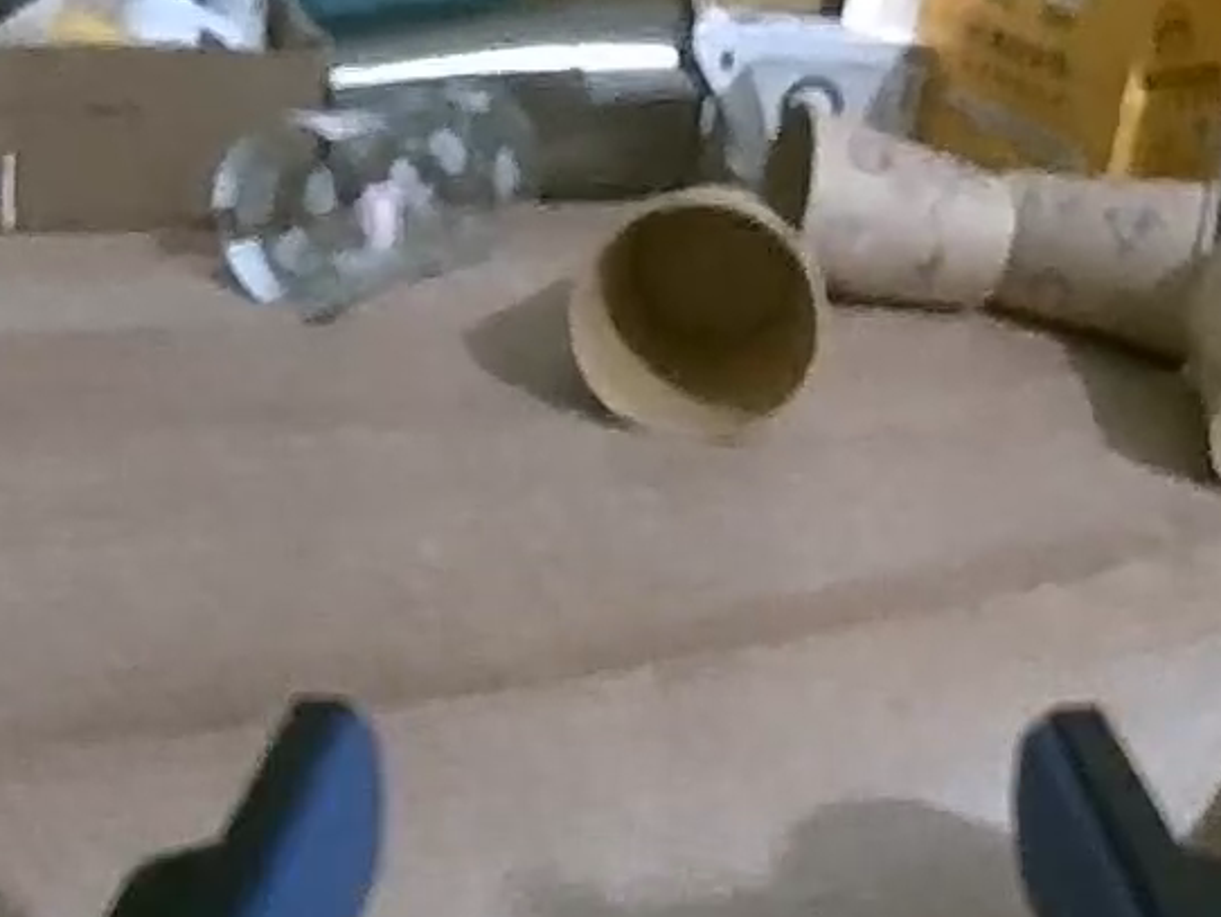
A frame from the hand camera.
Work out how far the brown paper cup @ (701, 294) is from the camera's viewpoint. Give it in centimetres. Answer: approximately 41.4 centimeters
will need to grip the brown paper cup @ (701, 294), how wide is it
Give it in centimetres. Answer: approximately 7.3 centimeters
